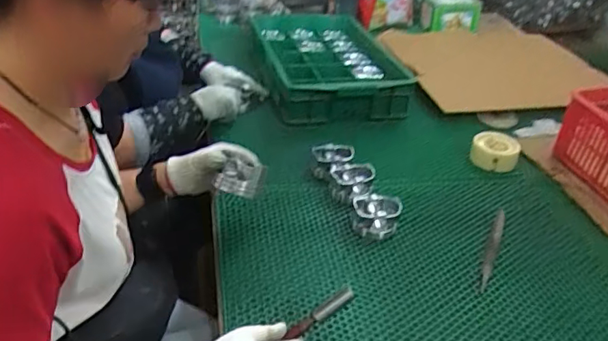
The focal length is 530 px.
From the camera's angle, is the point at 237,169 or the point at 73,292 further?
the point at 237,169

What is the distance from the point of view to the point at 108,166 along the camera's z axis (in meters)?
0.725

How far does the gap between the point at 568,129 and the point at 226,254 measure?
0.733 meters

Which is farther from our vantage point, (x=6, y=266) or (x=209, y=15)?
(x=209, y=15)

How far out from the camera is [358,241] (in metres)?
0.890

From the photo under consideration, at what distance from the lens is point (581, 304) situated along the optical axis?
80.8 centimetres

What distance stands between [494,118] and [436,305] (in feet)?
2.051

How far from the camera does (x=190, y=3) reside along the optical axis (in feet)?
7.910

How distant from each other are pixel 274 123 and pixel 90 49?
2.394ft

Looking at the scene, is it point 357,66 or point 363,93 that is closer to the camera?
point 363,93

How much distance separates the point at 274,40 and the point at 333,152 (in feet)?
1.833

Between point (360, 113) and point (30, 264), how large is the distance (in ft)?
2.865

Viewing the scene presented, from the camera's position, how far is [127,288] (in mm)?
693

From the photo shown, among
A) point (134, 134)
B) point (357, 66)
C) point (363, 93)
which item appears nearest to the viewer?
point (134, 134)

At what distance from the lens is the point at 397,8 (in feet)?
5.613

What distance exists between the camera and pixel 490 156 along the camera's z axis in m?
1.088

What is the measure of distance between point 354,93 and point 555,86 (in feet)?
2.450

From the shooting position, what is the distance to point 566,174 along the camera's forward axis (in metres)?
1.079

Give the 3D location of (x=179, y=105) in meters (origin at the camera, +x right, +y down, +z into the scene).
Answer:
(-0.250, -0.131, 1.062)

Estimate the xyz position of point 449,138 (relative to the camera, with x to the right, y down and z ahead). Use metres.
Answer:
(0.326, -0.071, 1.186)

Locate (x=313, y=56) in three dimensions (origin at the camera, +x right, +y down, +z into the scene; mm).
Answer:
(24, -298, 1390)

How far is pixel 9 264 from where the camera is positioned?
0.492m

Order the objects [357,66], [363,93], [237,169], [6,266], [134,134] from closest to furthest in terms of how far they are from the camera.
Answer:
[6,266]
[237,169]
[134,134]
[363,93]
[357,66]
